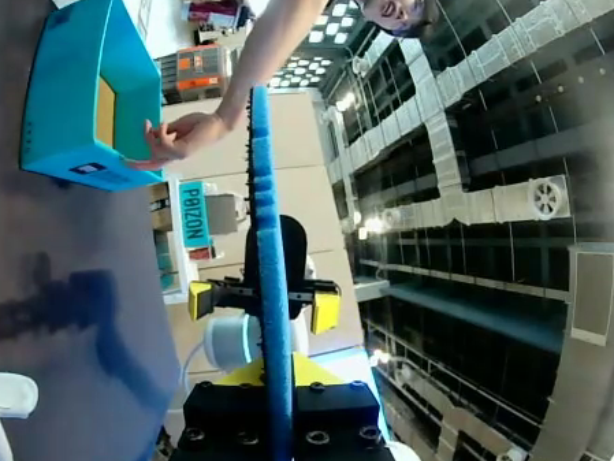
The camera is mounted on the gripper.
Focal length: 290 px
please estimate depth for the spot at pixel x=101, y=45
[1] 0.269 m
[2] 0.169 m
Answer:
1
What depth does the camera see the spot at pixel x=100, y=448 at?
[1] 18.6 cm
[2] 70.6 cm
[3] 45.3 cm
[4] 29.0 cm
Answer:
4
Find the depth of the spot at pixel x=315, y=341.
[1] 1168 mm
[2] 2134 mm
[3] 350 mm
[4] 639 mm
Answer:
2
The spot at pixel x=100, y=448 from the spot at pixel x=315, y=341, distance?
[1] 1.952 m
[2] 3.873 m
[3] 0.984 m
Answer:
1
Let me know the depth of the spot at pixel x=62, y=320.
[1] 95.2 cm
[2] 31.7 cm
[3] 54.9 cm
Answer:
2
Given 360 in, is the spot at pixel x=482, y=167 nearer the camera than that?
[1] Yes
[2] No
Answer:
1
